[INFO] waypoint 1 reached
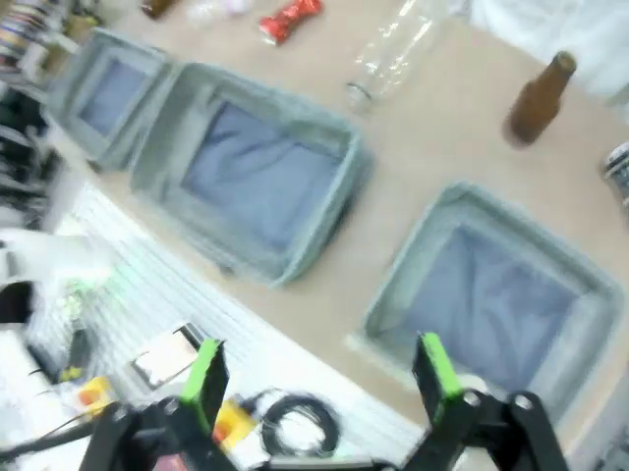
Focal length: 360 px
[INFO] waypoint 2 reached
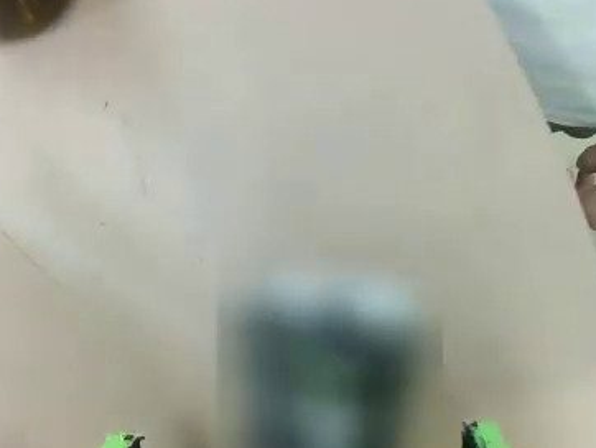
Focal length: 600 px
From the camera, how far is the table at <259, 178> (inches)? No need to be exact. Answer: 8
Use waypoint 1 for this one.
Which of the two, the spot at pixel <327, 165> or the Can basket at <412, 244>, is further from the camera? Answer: spot at pixel <327, 165>
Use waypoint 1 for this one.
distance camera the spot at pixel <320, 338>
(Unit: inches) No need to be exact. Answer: 19
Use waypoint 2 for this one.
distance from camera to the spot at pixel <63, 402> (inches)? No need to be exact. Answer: 7
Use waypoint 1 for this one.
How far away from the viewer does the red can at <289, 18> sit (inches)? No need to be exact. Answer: 20
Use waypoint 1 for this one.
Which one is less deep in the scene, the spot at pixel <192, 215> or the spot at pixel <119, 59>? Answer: spot at pixel <192, 215>
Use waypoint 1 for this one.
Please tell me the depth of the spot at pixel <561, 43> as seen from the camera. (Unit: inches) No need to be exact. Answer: 17
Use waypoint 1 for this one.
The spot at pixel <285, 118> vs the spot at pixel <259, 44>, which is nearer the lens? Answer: spot at pixel <285, 118>
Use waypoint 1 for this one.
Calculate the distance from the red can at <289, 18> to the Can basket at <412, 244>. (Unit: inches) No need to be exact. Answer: 17
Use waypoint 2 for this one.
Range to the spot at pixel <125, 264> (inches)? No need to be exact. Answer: 8
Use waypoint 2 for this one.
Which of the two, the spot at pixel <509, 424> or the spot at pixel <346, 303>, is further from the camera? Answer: spot at pixel <509, 424>
